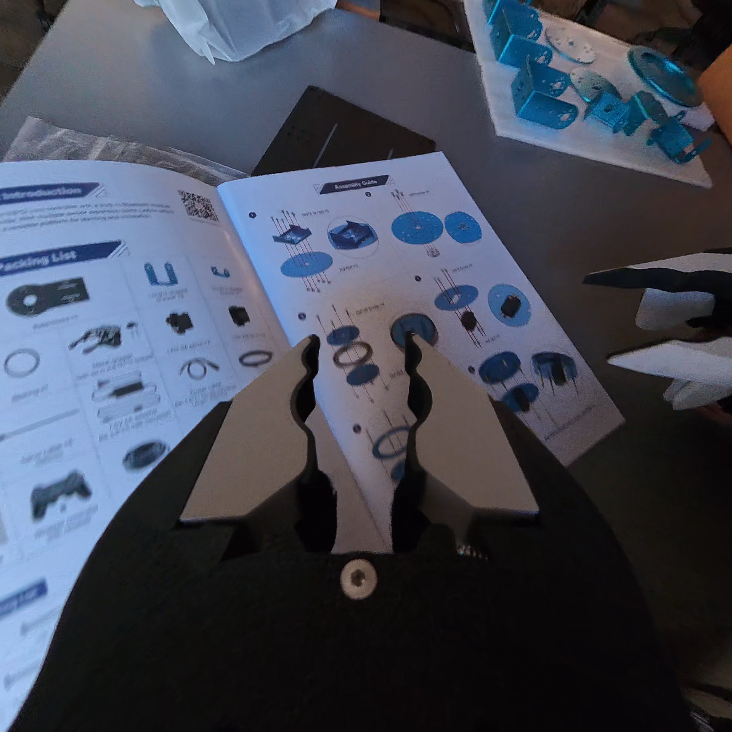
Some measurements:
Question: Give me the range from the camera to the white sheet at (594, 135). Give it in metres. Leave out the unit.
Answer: 0.367

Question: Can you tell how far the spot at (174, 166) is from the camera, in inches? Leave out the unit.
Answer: 8.8

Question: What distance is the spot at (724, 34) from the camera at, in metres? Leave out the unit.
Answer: 1.943

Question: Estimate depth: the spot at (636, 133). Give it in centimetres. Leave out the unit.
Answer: 39.1

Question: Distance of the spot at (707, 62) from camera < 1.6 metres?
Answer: no

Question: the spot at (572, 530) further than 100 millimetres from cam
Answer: no

